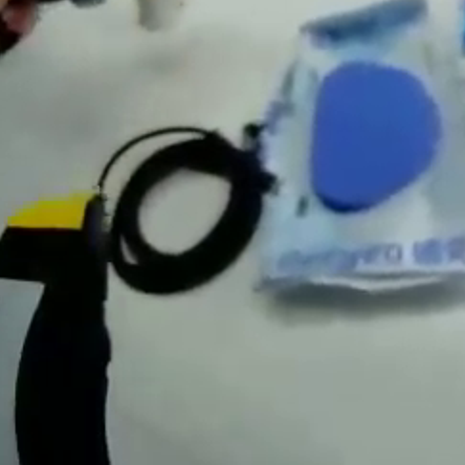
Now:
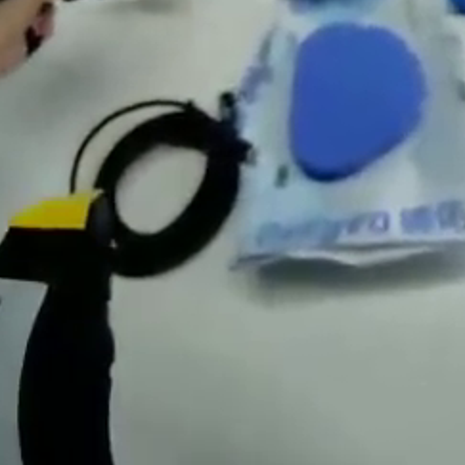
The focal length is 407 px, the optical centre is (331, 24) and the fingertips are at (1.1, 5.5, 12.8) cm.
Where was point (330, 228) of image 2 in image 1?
[347, 257]
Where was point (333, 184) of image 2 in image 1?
[350, 216]
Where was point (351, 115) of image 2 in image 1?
[369, 152]
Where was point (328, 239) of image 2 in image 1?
[346, 268]
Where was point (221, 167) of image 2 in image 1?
[244, 195]
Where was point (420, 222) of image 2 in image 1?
[430, 254]
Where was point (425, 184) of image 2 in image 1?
[437, 219]
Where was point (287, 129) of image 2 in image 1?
[309, 162]
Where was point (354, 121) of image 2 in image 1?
[373, 158]
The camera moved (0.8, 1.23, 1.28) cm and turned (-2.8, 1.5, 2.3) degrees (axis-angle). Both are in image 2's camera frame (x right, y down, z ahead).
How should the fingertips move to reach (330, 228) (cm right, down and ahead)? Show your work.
Same point in image 1: (347, 257)
Lens distortion: too large to triangulate
Depth by eye ~ 14.8 cm
Right of the camera ~ -0.1 cm
Down from the camera ~ 8.2 cm
Offset = (right, down, depth) - fingertips = (-0.1, 8.2, 14.8) - (1.1, 5.5, 12.8) = (-1.2, 2.7, 2.0) cm
Is that point where the fingertips would close? no
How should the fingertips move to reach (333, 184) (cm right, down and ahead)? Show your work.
Same point in image 1: (350, 216)
Lens distortion: too large to triangulate
Depth by eye ~ 18.2 cm
Right of the camera ~ 0.1 cm
Down from the camera ~ 7.6 cm
Offset = (right, down, depth) - fingertips = (0.1, 7.6, 18.2) - (1.1, 5.5, 12.8) = (-1.0, 2.1, 5.4) cm
Is that point where the fingertips would close? no
